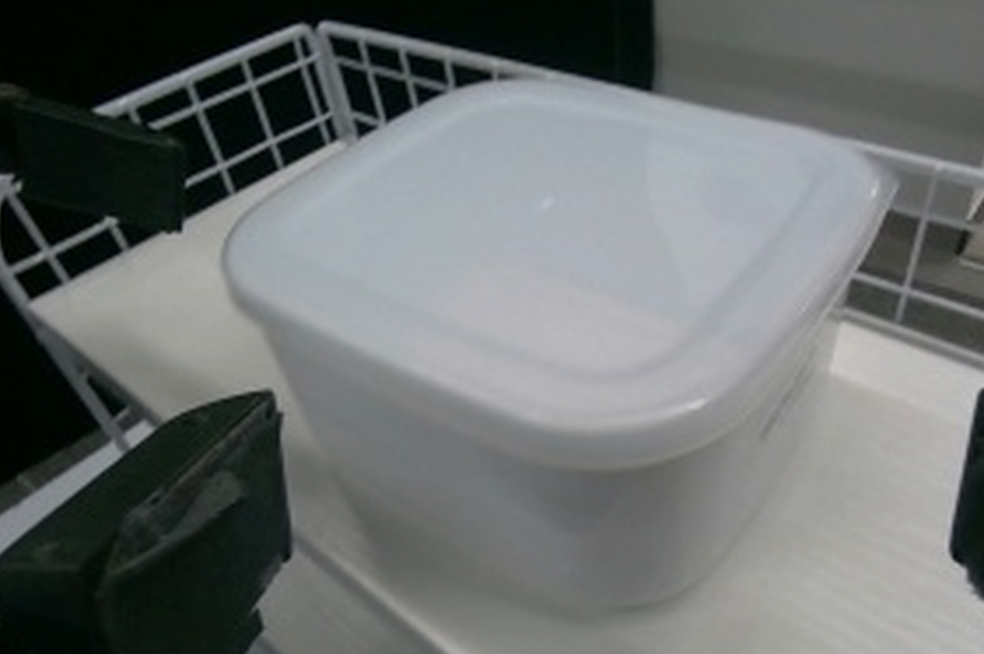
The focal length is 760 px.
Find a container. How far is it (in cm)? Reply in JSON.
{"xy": [537, 285], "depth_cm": 15.0}
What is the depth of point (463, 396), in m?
0.131
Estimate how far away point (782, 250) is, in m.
0.150
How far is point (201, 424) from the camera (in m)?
0.080
